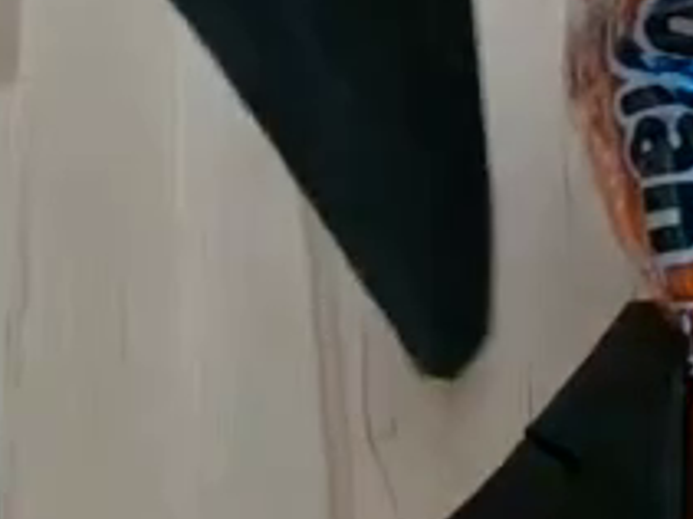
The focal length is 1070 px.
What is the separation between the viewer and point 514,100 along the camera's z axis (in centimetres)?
24.9

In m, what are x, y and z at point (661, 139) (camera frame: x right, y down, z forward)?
(0.029, -0.011, 0.094)

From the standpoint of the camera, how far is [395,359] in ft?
0.812

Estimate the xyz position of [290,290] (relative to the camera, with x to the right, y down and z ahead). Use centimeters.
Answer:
(-1.2, 0.7, 26.4)

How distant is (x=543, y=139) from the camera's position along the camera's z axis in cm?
24.3

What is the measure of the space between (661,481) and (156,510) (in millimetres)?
213

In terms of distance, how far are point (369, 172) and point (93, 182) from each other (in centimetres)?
20.2

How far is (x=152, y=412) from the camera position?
27.3 centimetres

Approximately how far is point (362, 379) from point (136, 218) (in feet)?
0.255

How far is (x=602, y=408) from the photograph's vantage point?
7.8cm

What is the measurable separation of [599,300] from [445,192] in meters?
0.123

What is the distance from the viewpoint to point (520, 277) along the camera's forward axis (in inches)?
9.38

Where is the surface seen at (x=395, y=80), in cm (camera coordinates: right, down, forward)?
(0.5, -1.8, 11.0)

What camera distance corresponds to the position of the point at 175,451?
0.879 ft

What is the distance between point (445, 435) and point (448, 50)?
13.5 cm

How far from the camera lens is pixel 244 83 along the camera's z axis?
0.108 m

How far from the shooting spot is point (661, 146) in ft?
0.307
